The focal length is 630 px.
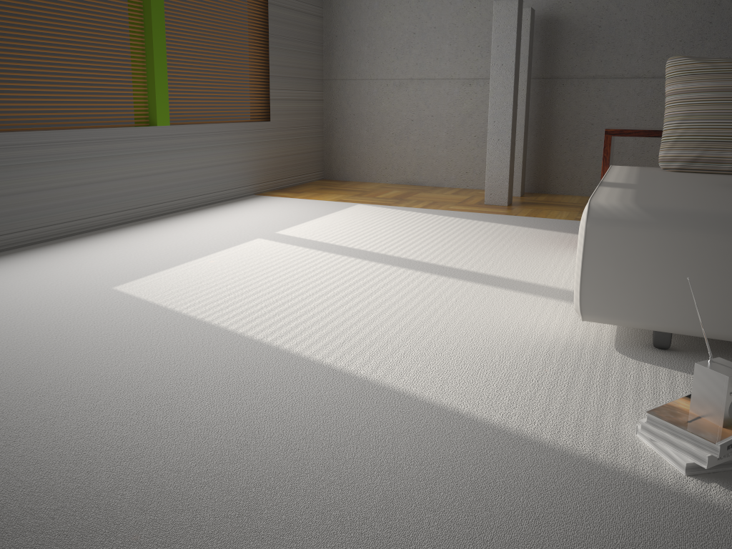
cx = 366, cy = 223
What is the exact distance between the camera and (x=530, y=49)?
570 centimetres

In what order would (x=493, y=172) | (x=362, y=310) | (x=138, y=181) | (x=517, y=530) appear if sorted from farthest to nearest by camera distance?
(x=493, y=172) > (x=138, y=181) > (x=362, y=310) > (x=517, y=530)

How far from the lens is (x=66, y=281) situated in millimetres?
3005

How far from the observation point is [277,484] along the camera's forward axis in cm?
143

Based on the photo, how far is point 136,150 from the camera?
14.6 feet

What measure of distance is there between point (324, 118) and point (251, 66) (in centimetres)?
136

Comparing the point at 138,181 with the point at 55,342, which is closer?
the point at 55,342

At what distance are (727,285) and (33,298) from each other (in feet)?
8.87

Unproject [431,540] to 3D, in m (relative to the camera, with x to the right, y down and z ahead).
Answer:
(0.13, 0.63, 1.25)

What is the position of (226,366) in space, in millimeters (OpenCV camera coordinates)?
(-456, 464, 2060)

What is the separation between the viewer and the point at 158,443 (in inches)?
62.7

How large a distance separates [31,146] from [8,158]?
0.16m

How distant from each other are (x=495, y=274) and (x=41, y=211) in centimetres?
268

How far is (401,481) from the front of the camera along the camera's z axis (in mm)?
1444

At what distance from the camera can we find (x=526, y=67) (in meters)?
5.66

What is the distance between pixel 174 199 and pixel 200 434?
3.46 m

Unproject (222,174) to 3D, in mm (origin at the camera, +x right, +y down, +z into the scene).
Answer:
(-1220, -418, 5379)

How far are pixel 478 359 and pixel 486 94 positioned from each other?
4.49 m

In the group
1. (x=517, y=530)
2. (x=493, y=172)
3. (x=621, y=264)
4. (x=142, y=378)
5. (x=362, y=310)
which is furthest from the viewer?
(x=493, y=172)

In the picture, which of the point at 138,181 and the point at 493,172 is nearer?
the point at 138,181

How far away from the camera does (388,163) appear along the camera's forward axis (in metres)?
6.73

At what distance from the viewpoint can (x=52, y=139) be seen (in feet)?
12.5

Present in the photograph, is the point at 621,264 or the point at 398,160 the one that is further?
the point at 398,160
